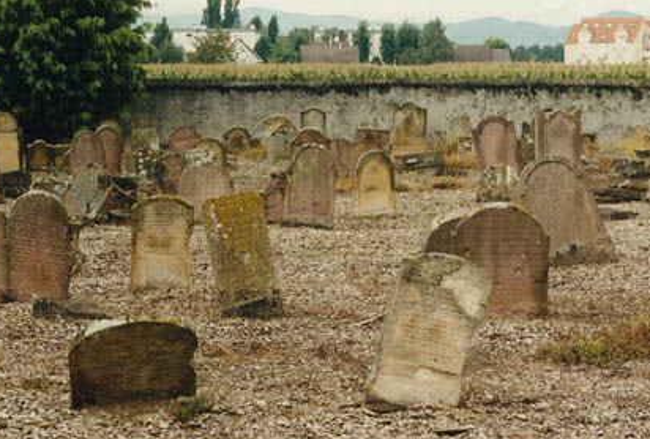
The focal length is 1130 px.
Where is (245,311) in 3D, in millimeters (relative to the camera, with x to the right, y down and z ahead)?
(-758, 877, 10740)

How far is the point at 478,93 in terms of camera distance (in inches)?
1290

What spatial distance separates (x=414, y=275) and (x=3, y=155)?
17371 mm

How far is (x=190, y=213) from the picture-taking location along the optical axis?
11885 mm

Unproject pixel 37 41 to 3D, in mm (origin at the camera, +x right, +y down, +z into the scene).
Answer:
(-6968, -4293, 27412)

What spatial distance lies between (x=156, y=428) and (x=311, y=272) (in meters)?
6.02

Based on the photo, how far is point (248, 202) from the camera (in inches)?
431

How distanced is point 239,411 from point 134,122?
25453mm

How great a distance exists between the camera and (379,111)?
32.9 meters

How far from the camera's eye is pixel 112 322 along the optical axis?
300 inches

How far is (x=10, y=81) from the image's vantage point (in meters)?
27.7

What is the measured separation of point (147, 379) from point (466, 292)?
89.4 inches

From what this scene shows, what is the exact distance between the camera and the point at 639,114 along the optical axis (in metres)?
31.7

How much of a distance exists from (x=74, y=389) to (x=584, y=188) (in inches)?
287

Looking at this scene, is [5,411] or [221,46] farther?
[221,46]

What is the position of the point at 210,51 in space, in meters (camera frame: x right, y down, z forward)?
(-6.35, -9.31, 62.98)

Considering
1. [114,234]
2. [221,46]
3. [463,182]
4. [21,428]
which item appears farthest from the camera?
[221,46]

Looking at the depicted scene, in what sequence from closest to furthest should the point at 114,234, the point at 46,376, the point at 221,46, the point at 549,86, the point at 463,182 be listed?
1. the point at 46,376
2. the point at 114,234
3. the point at 463,182
4. the point at 549,86
5. the point at 221,46

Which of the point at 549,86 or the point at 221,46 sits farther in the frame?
the point at 221,46

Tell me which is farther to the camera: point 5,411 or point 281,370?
point 281,370

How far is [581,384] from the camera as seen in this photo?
8441mm

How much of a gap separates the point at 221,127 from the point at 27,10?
7.38 m

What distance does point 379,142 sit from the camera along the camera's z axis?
25.7 m
